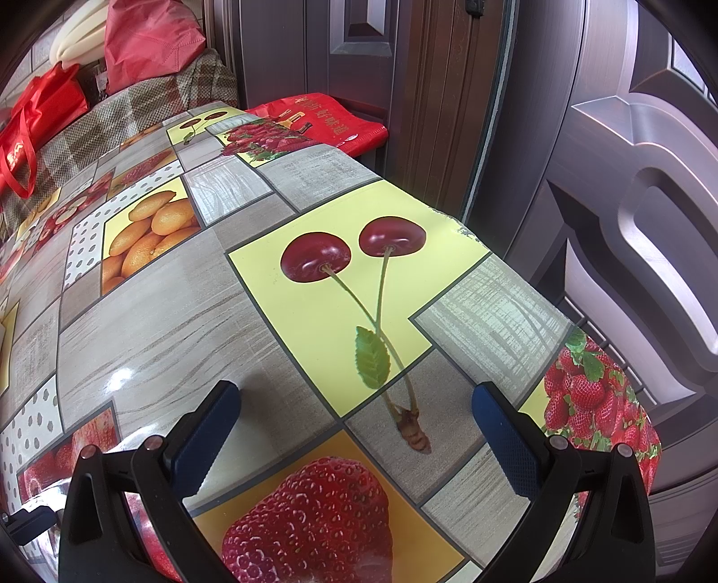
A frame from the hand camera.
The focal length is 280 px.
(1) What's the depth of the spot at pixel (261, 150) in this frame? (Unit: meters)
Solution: 0.233
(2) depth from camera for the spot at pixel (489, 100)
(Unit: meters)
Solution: 0.196
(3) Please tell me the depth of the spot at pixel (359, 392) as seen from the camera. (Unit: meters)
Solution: 0.111
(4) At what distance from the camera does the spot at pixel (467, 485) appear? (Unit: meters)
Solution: 0.089
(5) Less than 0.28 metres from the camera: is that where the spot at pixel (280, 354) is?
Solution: Yep
